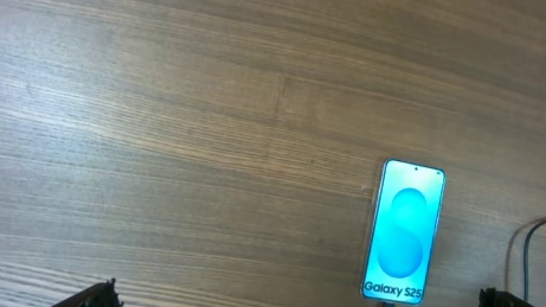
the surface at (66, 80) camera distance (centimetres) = 36.6
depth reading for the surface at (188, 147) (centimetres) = 37.5
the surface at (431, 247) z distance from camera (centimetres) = 39.0
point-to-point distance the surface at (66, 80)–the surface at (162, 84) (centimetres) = 8.3
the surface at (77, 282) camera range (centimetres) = 35.7
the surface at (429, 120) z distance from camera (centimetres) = 40.4
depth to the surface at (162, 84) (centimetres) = 37.5
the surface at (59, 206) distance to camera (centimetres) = 35.9
